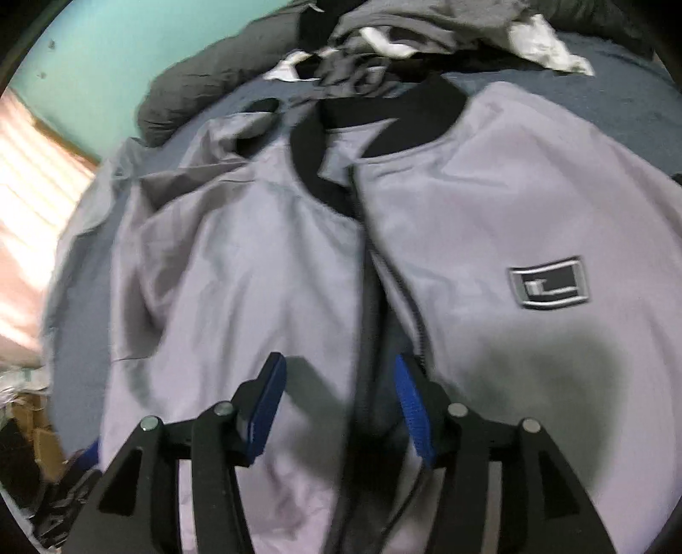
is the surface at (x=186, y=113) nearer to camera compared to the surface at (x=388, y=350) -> no
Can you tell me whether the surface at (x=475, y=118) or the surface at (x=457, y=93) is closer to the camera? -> the surface at (x=475, y=118)
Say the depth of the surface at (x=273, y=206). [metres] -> 0.168 m
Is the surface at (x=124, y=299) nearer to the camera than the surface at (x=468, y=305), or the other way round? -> the surface at (x=468, y=305)
